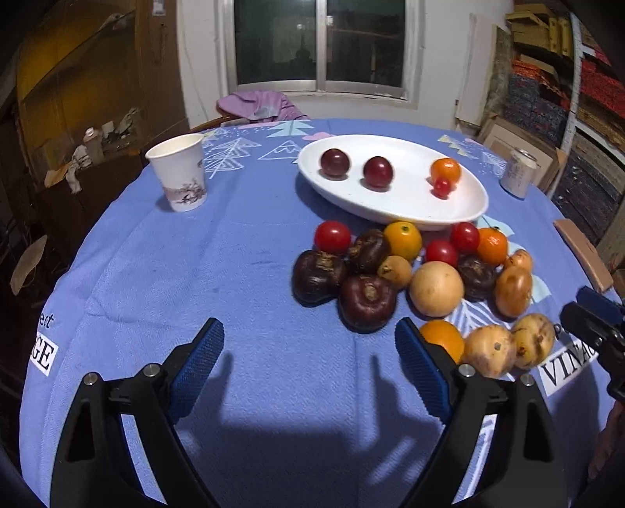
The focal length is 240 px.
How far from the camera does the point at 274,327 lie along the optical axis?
164 mm

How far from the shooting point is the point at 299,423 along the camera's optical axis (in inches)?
4.57

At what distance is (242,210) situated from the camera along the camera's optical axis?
264 millimetres

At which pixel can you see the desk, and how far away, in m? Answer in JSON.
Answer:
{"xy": [254, 273], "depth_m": 0.199}

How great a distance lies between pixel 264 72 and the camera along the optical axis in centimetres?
112.0

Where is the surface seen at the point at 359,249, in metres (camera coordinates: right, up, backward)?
(0.038, 0.006, -0.178)

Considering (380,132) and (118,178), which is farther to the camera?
(118,178)

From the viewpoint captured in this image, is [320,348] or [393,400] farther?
[320,348]

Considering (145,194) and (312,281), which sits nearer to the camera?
(312,281)

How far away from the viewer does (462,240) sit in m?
0.181

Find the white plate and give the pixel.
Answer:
(390, 211)

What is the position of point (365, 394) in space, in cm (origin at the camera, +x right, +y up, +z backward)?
(3.5, -8.4, -12.8)

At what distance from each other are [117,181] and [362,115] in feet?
4.418

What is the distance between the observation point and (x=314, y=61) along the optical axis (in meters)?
1.065

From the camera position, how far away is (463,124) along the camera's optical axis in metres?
1.153

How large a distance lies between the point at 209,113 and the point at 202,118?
0.178ft

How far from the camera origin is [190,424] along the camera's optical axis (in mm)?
109

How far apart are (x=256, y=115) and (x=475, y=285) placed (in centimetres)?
109.5

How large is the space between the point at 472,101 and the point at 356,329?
1.702 m
